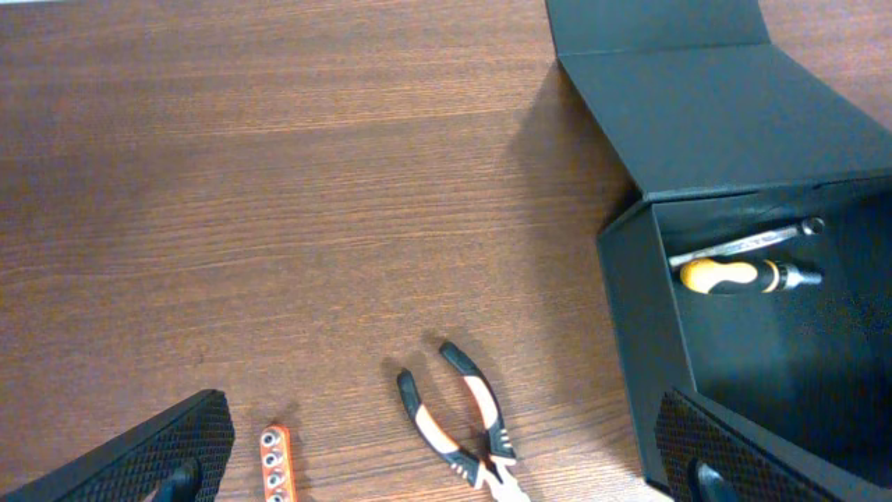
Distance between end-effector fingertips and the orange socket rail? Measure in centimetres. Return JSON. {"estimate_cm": 25.3}
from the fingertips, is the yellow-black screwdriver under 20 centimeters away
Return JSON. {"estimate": false}
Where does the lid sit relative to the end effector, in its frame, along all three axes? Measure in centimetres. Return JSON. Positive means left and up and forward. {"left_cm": -20.4, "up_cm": 1.1, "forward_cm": 27.1}
